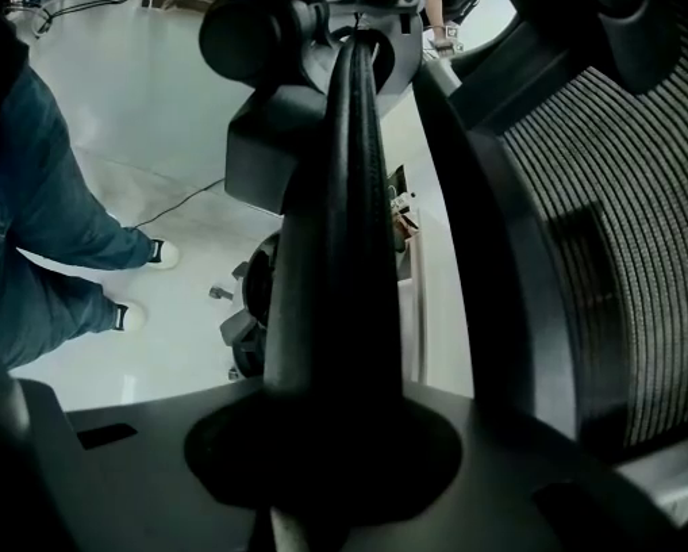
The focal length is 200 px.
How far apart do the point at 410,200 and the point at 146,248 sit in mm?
1432

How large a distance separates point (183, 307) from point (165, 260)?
0.24 metres

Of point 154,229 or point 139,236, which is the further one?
point 154,229

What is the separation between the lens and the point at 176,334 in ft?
2.44

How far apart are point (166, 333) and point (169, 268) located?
0.31 metres

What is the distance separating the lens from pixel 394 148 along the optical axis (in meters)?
1.05

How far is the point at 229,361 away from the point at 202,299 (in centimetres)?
33.3

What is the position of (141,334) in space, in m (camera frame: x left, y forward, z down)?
(0.894, 0.644, 0.272)

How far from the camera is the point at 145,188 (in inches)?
28.26

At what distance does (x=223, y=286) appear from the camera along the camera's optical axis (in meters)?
0.93

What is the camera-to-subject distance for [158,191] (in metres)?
0.77

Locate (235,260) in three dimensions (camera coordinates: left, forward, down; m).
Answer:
(0.578, 1.002, -0.083)

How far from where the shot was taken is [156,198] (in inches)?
29.68

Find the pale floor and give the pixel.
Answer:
(146, 108)

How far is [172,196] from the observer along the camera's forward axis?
81.2cm

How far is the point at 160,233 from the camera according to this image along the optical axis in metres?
0.76
